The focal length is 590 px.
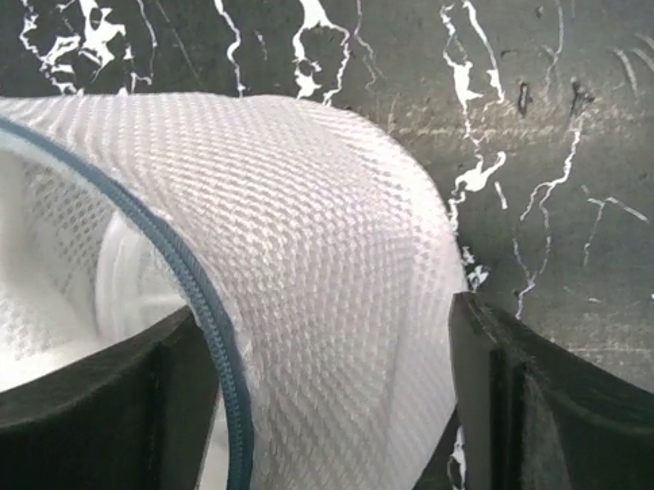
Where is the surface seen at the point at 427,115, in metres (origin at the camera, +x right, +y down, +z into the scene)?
(0.041, -0.053, 0.236)

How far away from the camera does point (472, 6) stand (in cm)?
22.9

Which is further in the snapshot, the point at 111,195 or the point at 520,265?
the point at 520,265

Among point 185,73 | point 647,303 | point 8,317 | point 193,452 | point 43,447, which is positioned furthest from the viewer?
point 185,73

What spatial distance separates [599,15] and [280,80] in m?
0.131

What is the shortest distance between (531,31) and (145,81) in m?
0.165

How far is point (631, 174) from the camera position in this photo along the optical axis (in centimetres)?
22.0

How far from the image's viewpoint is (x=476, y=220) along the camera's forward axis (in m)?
0.235

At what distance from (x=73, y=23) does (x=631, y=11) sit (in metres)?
0.237

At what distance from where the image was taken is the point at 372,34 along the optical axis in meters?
0.239

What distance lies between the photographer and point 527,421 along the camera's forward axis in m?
0.084

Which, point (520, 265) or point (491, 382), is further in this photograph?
point (520, 265)

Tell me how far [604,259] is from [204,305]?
0.562 feet

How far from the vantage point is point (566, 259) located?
22.8 cm

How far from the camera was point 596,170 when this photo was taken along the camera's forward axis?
223 millimetres

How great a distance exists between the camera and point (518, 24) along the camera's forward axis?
22.6cm

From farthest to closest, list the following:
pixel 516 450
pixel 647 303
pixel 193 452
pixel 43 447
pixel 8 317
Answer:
pixel 647 303
pixel 8 317
pixel 193 452
pixel 516 450
pixel 43 447

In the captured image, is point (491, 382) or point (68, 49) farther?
point (68, 49)

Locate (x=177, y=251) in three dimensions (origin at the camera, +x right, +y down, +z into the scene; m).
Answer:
(-0.029, 0.001, 0.118)

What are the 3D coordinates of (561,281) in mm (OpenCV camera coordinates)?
(94, 15, 229)

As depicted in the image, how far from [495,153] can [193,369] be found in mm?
159

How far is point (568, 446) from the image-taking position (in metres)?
0.068

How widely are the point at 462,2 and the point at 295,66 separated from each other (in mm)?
73
